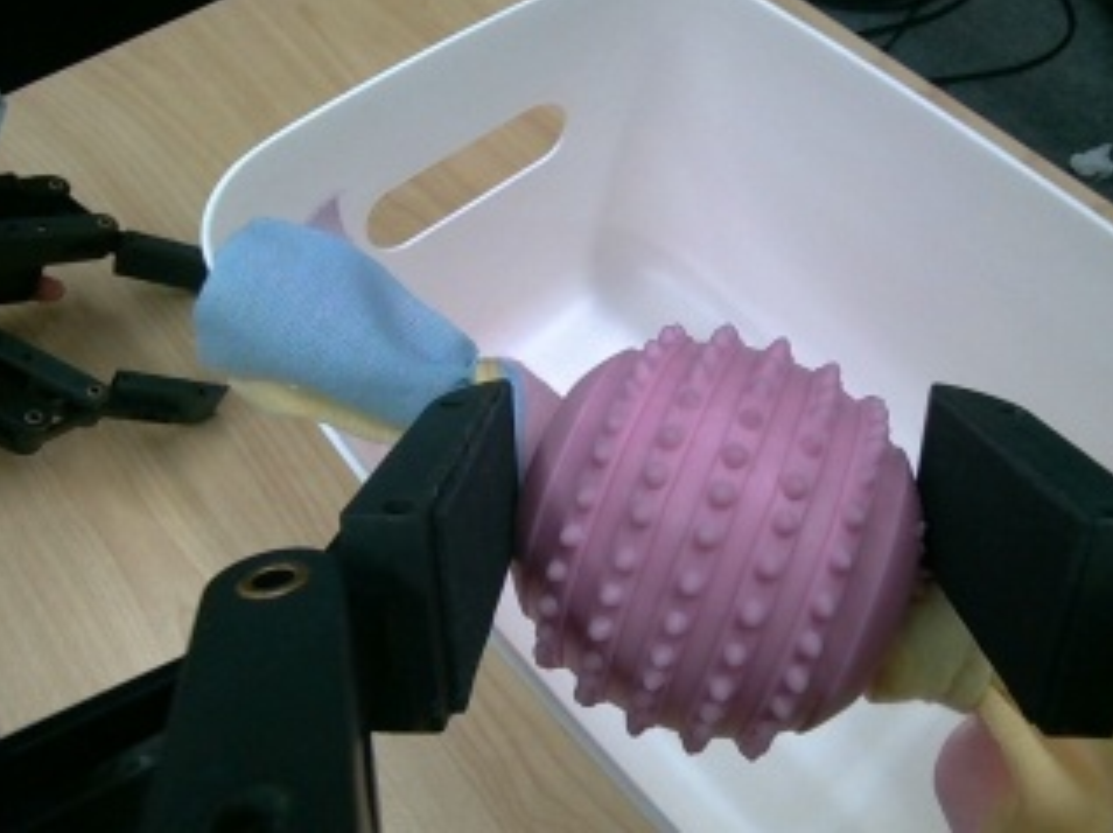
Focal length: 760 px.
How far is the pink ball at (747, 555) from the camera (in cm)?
9.3
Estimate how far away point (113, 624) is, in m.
0.28
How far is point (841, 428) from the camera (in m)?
0.10
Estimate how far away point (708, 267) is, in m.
0.34
